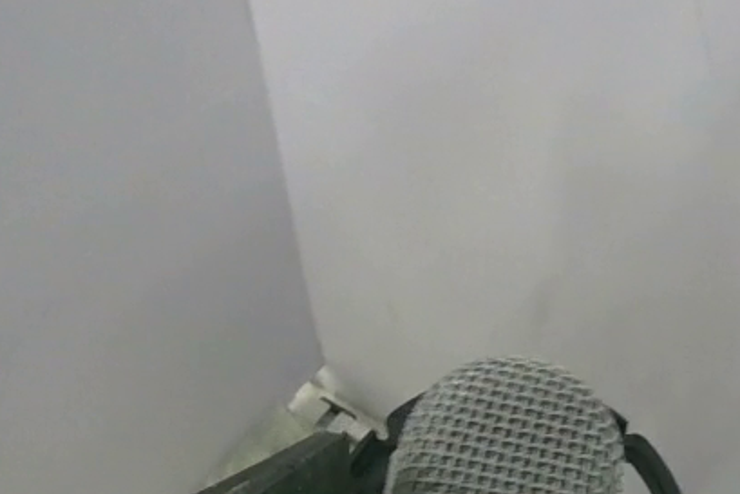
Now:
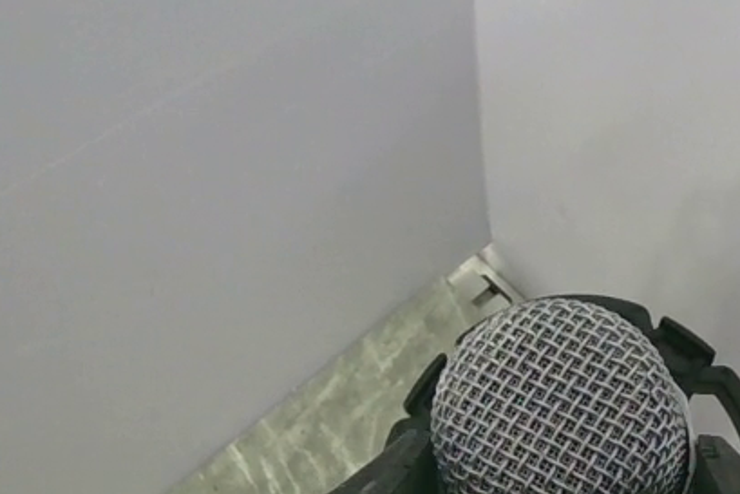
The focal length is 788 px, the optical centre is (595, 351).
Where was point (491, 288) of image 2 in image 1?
[332, 409]
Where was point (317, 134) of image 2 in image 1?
[133, 268]
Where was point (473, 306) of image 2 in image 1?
[318, 428]
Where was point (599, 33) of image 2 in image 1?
[398, 134]
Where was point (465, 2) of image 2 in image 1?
[265, 129]
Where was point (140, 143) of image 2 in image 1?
out of view
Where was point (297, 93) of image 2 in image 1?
[108, 228]
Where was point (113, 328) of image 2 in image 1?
out of view
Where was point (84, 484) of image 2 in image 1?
out of view
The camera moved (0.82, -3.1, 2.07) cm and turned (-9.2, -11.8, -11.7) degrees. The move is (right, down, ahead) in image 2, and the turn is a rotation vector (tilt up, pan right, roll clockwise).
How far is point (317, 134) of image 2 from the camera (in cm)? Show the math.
Same point in image 1: (133, 268)
Lens distortion: small
Corrected for the turn = (133, 268) rotated by (9.2, 11.8, 11.7) degrees = (353, 78)
Shift in y = 78 - 134 = -56 px
Pixels from centre = 78 - 351 = -273 px
Depth = (focal length * move down - pixels from centre * move ahead) / shift = (788 * (-3.1) - (-273) * 2.07) / (-56) = (-2442.8 - (-565.11)) / (-56) = -1877.69 / (-56) = 33.5 cm
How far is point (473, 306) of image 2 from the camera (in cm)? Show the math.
Same point in image 1: (318, 428)
Lens distortion: small
Corrected for the turn = (318, 428) rotated by (9.2, 11.8, 11.7) degrees = (493, 262)
Shift in y = 262 - 306 = -44 px
Pixels from centre = 262 - 351 = -89 px
Depth = (focal length * move down - pixels from centre * move ahead) / shift = (788 * (-3.1) - (-89) * 2.07) / (-44) = (-2442.8 - (-184.23)) / (-44) = -2258.57 / (-44) = 51.3 cm
